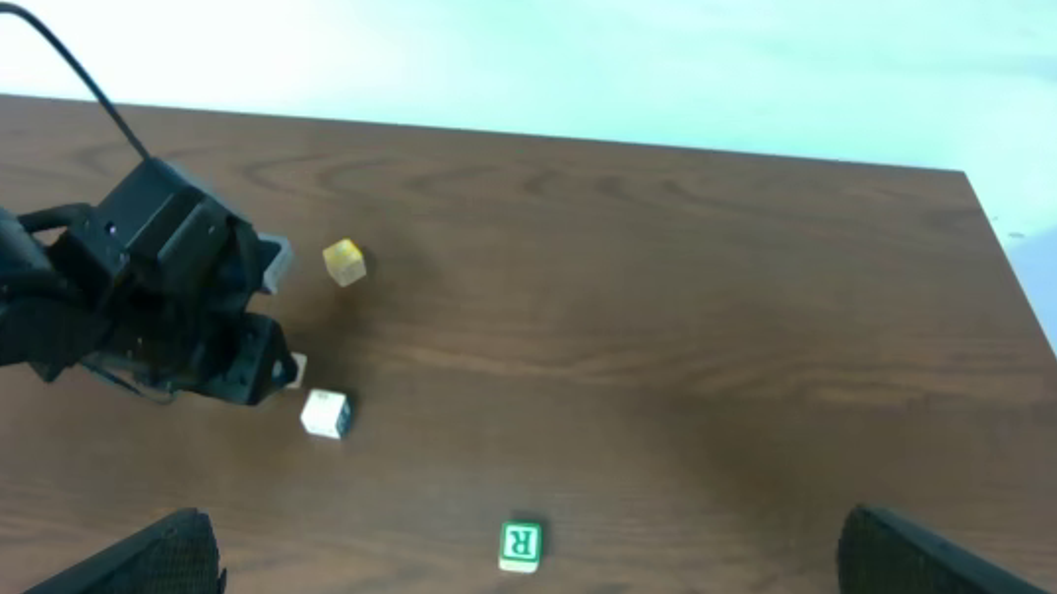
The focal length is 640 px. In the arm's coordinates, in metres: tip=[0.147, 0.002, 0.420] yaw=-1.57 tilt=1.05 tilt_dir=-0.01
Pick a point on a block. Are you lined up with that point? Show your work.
Block: at (520, 534)
Going straight down, the gripper lands: below the image
Error right in the image ~ 0.010 m
Error up in the image ~ 0.130 m
Image right, in the arm's axes = (cos(yaw), sin(yaw)) = (cos(-1.57), sin(-1.57)) = (0.001, -1.000)
Image up, in the arm's axes = (-sin(yaw), cos(yaw)) = (1.000, 0.001)
Move = error right * image right + error up * image up = 0.010 * (0.001, -1.000) + 0.130 * (1.000, 0.001) = (0.130, -0.010) m
Target = tip + move = (0.147, 0.002) + (0.130, -0.010) = (0.277, -0.008) m
Distance to move = sqrt(0.130**2 + (-0.010)**2) = 0.130 m
Lined up (within 0.02 m)? 0.130 >= 0.02, so no
